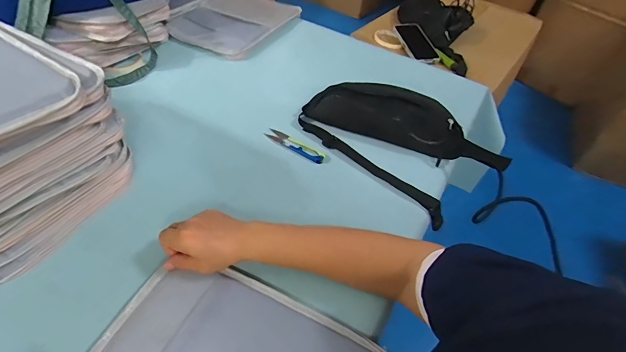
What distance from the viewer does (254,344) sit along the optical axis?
373 mm

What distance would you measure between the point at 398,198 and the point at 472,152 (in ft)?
0.480

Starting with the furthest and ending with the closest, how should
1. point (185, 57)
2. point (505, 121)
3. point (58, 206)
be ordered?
point (505, 121) → point (185, 57) → point (58, 206)

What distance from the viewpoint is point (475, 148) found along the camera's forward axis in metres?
0.562

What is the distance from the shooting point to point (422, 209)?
53.4cm

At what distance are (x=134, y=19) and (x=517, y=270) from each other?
0.738 m

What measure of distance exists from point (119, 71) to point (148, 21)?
13.2cm

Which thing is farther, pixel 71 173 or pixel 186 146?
pixel 186 146

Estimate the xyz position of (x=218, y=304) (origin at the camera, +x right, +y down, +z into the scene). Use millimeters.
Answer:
(-107, 145, 399)

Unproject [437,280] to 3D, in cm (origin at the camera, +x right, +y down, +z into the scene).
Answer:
(11.6, 9.7, 32.6)

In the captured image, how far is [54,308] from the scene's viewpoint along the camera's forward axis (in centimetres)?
39.4

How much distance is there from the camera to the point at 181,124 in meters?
0.629

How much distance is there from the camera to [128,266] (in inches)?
17.48

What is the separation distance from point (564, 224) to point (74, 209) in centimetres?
200.7

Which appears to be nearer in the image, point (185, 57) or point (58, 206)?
point (58, 206)

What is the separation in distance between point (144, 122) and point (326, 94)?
32.8 centimetres

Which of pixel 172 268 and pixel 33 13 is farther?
pixel 33 13

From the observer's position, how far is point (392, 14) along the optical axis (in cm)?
100.6

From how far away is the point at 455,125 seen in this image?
0.582m

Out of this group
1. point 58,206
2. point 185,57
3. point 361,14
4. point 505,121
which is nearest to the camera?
point 58,206

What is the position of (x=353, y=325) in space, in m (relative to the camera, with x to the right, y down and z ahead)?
(0.047, 0.174, 0.409)

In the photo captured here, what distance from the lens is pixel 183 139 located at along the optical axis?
600mm

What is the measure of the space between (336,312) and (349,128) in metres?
0.340
